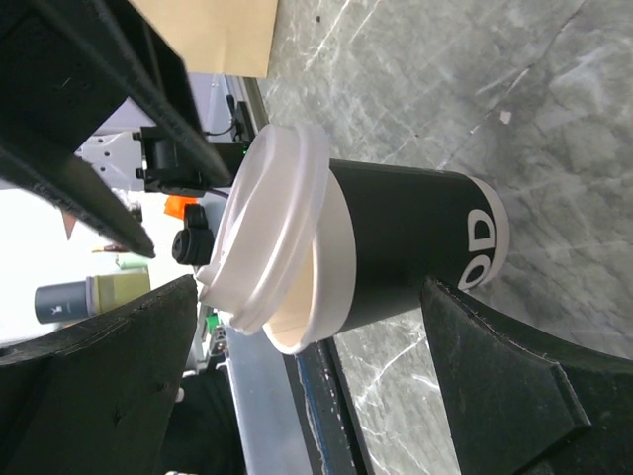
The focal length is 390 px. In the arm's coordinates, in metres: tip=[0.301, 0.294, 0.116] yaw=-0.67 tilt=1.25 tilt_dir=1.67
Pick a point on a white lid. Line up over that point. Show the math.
White lid: at (271, 215)
Going straight down, the gripper lands at: (309, 283)
Error right in the image ≈ 0.012 m, ignoring height (the point only appears left of the landing spot because of the viewpoint)
Error up in the image ≈ 0.027 m
Image right, in the arm's axes = (cos(yaw), sin(yaw)) = (cos(-0.67), sin(-0.67)) = (0.784, -0.621)
Image up, in the arm's axes = (-sin(yaw), cos(yaw)) = (0.621, 0.784)
Move = error right * image right + error up * image up = 0.012 * (0.784, -0.621) + 0.027 * (0.621, 0.784) = (0.026, 0.014) m
Goal = tip + move = (0.301, 0.294) + (0.026, 0.014) = (0.327, 0.308) m
Length of the move = sqrt(0.026^2 + 0.014^2) = 0.030 m
Already lined up (within 0.02 m)? 0.030 >= 0.02, so no
